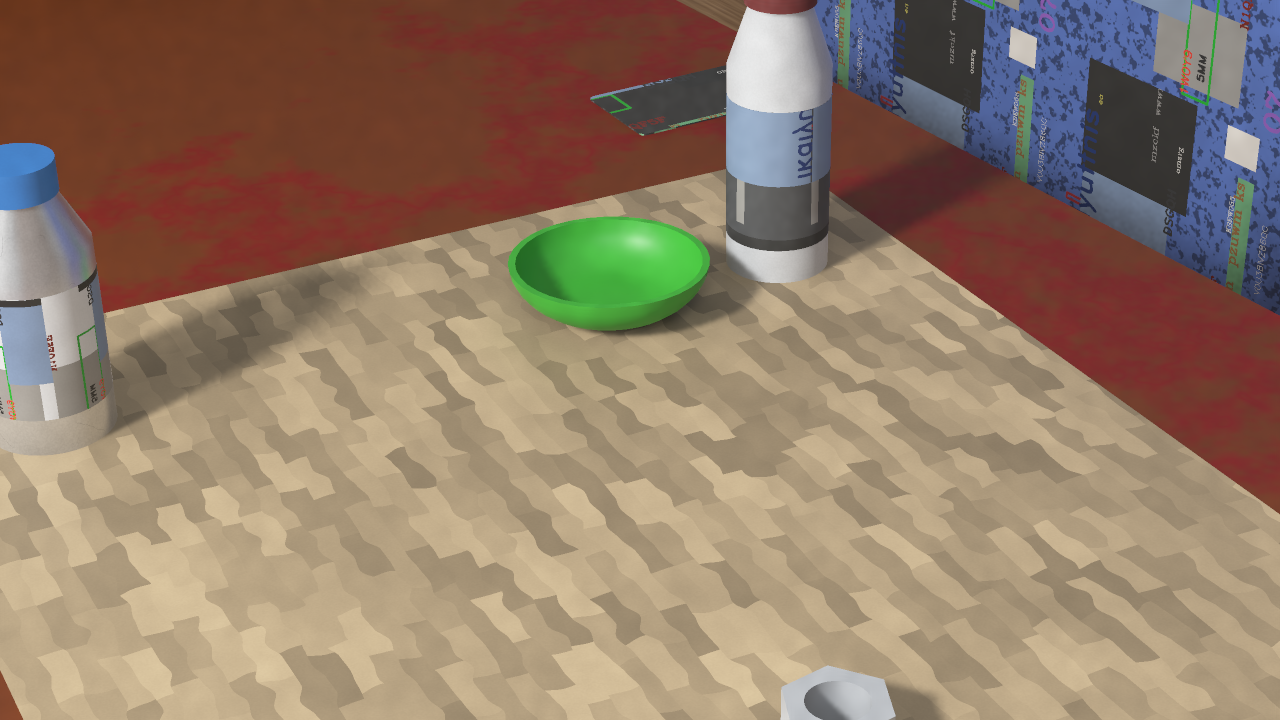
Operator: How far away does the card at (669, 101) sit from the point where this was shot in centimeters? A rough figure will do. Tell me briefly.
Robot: About 118 cm from the camera.
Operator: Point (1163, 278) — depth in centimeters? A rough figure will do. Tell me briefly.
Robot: Roughly 101 cm.
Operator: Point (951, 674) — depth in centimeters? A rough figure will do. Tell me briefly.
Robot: Roughly 77 cm.
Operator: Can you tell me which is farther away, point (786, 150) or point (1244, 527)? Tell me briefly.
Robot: It would be point (786, 150).
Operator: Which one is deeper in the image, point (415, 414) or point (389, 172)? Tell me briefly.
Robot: Point (389, 172), it's more distant.
